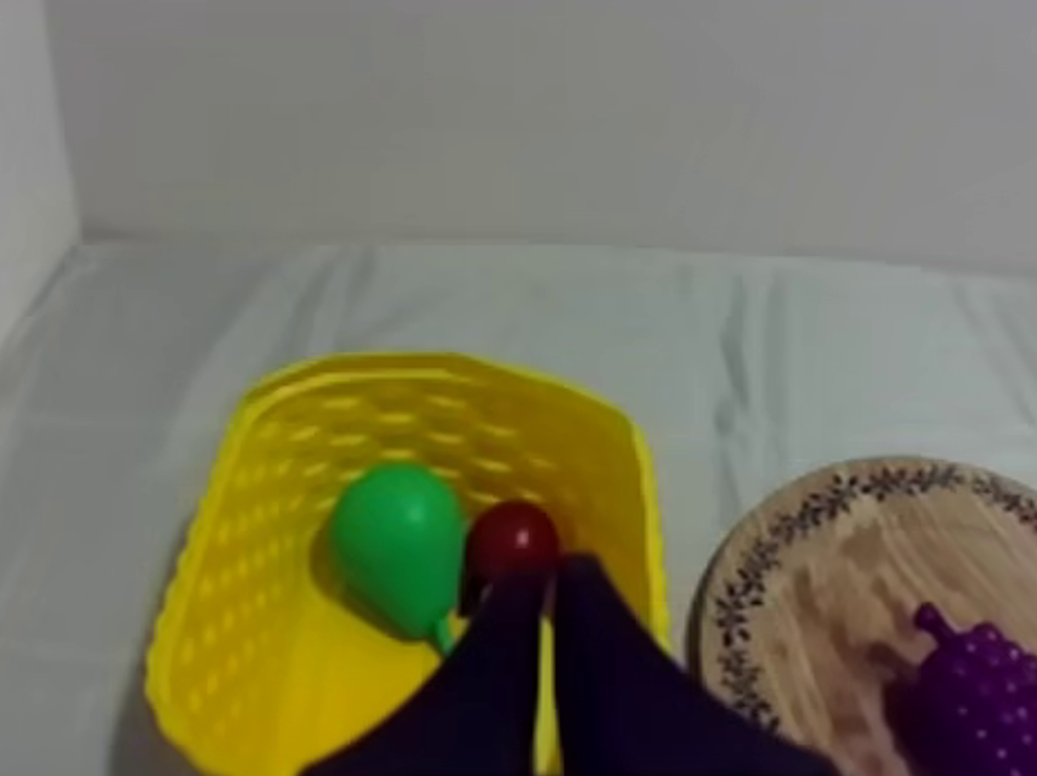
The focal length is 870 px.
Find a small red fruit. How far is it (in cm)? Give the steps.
Position in the image: (507, 545)
Opposite edges: (464, 569), (552, 520)
Span in pixels = √((552 − 464)² + (569 − 520)²) = 101 px
Real span ≈ 5.1 cm
Depth = focal length × real span ÷ span in pixels = 870 × 5.1 ÷ 101 = 43.9 cm
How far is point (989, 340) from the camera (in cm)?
66.2
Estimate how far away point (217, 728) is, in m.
0.324
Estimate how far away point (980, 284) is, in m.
0.728
